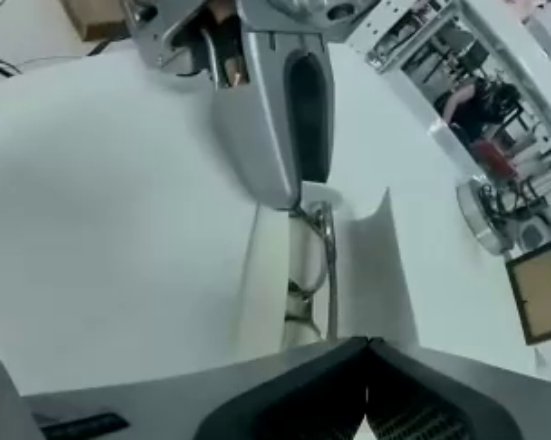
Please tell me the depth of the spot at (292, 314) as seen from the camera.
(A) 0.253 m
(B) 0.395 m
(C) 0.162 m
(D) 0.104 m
C
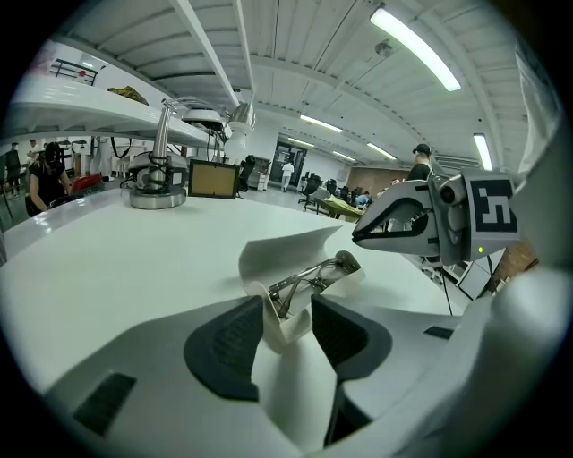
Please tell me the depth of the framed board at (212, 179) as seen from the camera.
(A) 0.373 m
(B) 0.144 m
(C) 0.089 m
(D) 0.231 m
A
